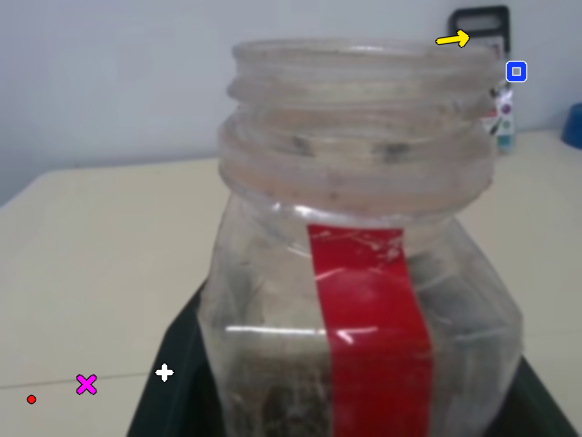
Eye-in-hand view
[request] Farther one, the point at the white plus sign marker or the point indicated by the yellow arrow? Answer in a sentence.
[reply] Of the pair the point at the white plus sign marker and the point indicated by the yellow arrow, the one farther out is the point indicated by the yellow arrow.
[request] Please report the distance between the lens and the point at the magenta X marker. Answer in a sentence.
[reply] The range from the camera to the point at the magenta X marker is 240 millimetres.
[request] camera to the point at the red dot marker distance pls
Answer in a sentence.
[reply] The distance from the camera to the point at the red dot marker is 234 millimetres.
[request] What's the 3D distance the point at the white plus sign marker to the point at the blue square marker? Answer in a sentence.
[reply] As the crow flies, the point at the white plus sign marker to the point at the blue square marker is 712 millimetres.
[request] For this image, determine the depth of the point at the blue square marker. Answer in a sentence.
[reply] The image puts the point at the blue square marker at a depth of 595 millimetres.
